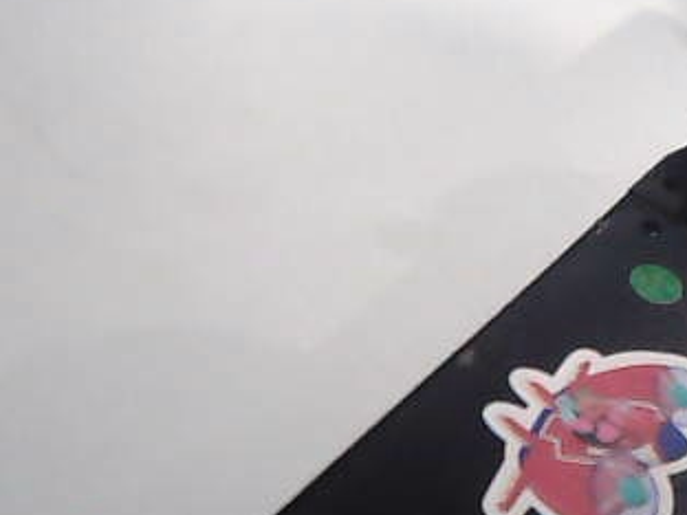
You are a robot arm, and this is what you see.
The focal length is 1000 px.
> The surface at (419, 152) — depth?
About 229mm.
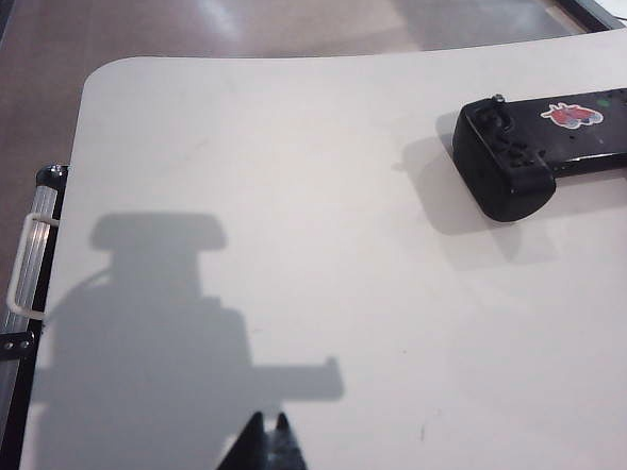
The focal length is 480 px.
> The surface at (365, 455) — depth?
About 261mm.
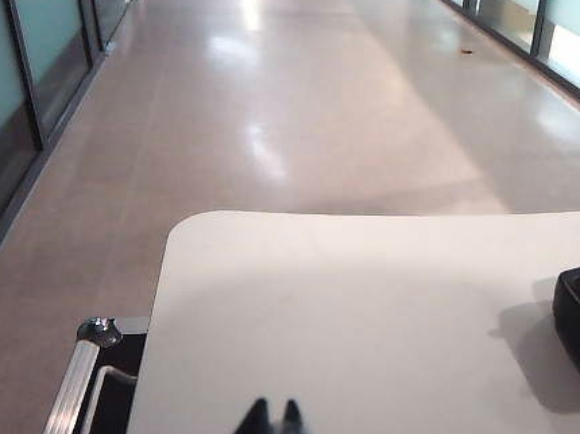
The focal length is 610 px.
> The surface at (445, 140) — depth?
About 2417mm.
